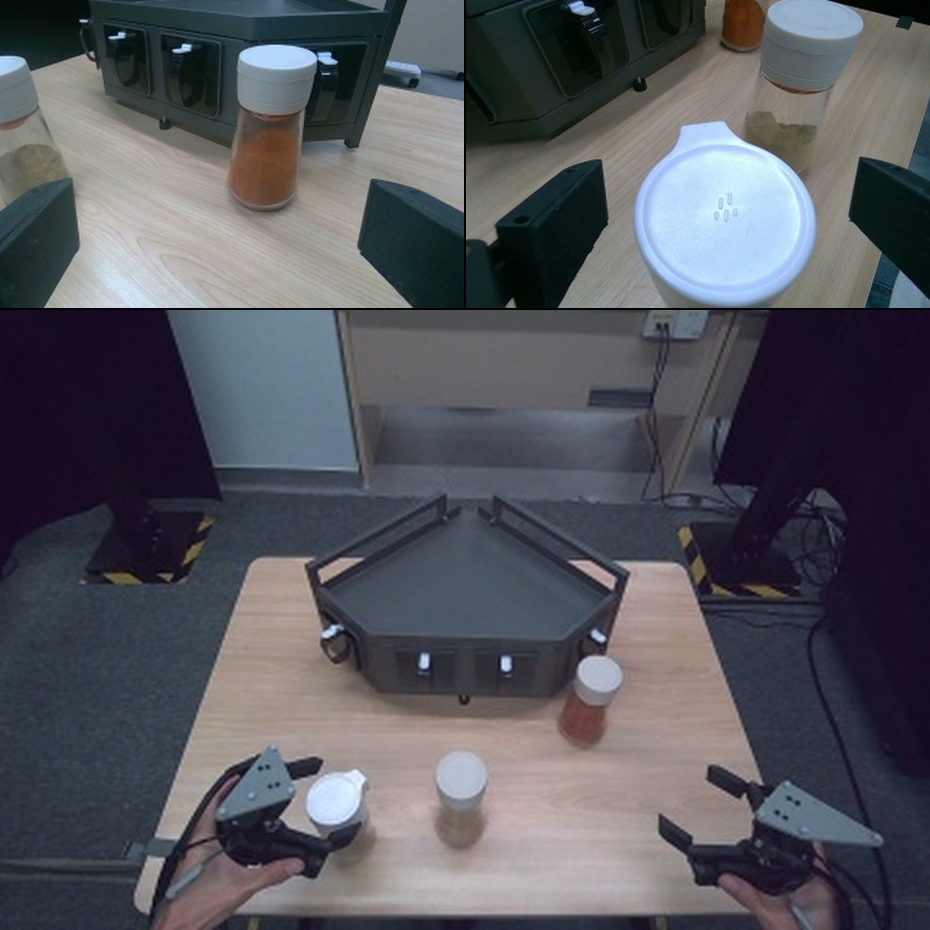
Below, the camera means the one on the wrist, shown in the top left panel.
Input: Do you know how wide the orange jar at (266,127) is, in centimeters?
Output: roughly 5.3 centimeters
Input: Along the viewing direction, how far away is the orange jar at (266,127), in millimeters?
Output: roughly 249 millimeters
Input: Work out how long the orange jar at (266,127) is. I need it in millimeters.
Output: roughly 142 millimeters
